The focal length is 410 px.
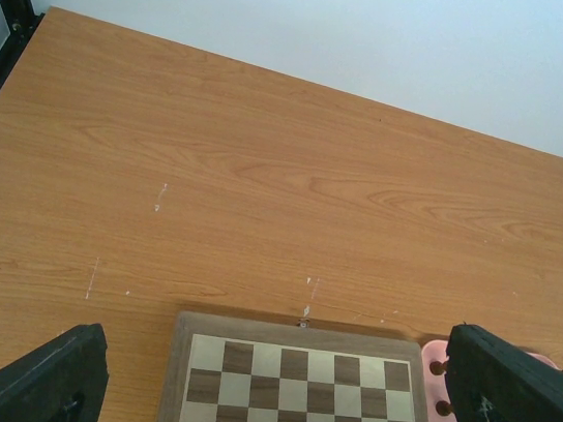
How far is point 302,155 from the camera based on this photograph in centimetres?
59.3

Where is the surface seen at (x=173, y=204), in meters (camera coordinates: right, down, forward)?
(-0.133, -0.008, 0.497)

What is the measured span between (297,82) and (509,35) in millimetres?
311

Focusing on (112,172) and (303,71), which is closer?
(112,172)

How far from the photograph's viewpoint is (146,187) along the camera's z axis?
49.5 centimetres

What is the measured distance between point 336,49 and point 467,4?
18.2 centimetres

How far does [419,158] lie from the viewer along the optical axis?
0.67 m

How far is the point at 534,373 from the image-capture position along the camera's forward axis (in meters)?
0.07

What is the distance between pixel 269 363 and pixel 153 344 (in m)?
0.12

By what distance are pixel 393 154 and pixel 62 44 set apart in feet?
1.69

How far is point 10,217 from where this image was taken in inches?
16.97

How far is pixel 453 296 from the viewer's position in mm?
563

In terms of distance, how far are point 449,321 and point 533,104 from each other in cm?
39.9

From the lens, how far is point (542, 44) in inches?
22.45

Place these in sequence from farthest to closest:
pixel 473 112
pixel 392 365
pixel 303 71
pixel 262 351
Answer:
pixel 473 112, pixel 303 71, pixel 392 365, pixel 262 351

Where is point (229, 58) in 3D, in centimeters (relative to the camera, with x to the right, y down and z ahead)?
(-8.3, -24.3, 63.7)

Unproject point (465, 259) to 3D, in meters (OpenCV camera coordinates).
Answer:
(0.270, 0.071, 0.598)

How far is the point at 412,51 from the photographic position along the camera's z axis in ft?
1.97

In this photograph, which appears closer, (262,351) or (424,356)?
(262,351)

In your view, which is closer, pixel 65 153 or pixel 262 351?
pixel 262 351

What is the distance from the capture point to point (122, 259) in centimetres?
44.9

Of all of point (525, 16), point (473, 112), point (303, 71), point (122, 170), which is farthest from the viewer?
point (473, 112)

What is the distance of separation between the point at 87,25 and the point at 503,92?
25.81 inches
